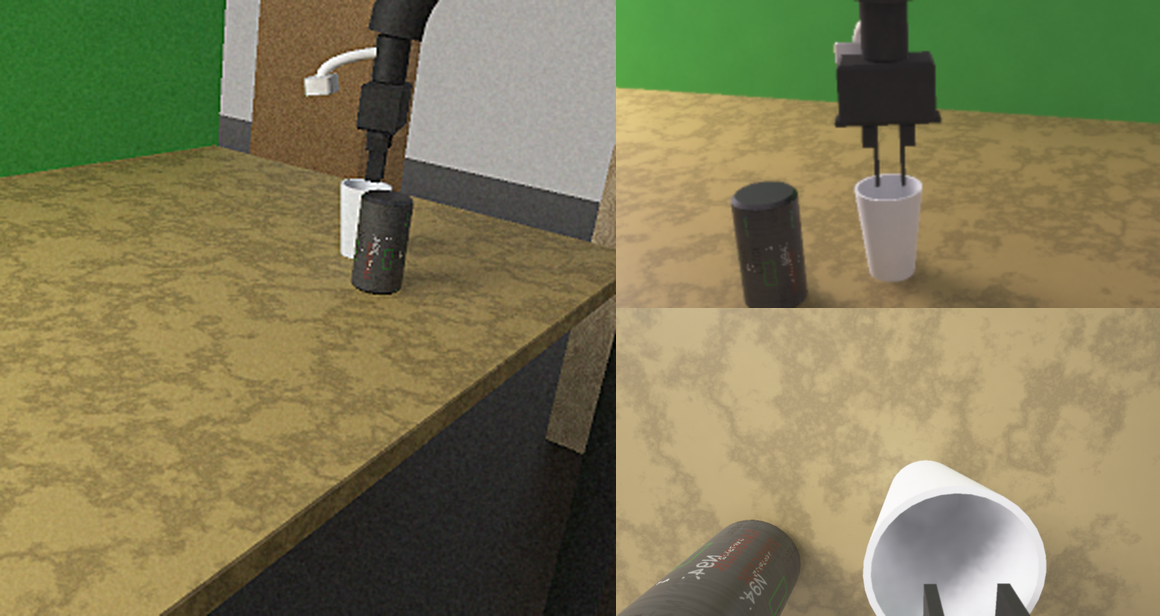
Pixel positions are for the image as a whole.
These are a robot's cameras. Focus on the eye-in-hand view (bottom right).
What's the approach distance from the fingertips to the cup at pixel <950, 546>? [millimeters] 77 millimeters.
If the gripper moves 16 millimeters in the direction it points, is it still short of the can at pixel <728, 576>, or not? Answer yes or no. Yes.
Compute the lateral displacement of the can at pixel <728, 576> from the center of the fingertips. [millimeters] 109 millimeters to the left.
